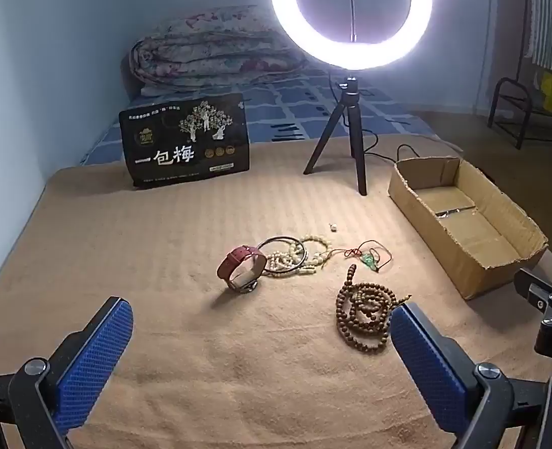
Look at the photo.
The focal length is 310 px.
Q: The point at (x=292, y=398) or the point at (x=104, y=296): which one is nearer the camera?
A: the point at (x=292, y=398)
Q: Camera distance of the point at (x=465, y=111)? No need to be exact.
A: 1834 millimetres
Q: Quick one: depth of the point at (x=200, y=53)? No need to be exact.
A: 1032 millimetres
Q: How far back from the lens is the point at (x=403, y=75)? No need to be exact.
A: 1661 millimetres
Q: Of the two, the point at (x=516, y=219) and the point at (x=317, y=352), which is closest to the camera?
A: the point at (x=317, y=352)
